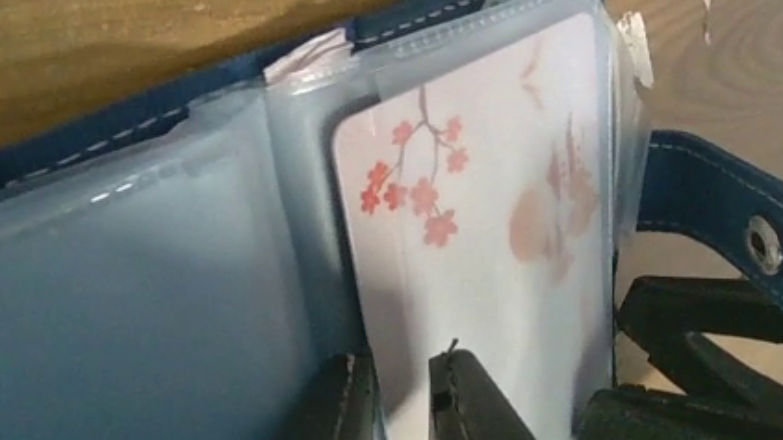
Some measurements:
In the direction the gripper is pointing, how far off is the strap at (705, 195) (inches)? 1.7 in
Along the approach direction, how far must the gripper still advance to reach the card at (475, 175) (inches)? 0.9 in
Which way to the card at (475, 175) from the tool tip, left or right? Right
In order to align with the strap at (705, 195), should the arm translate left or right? Right
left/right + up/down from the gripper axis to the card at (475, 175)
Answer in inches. Right by 0.4 in and up by 0.8 in
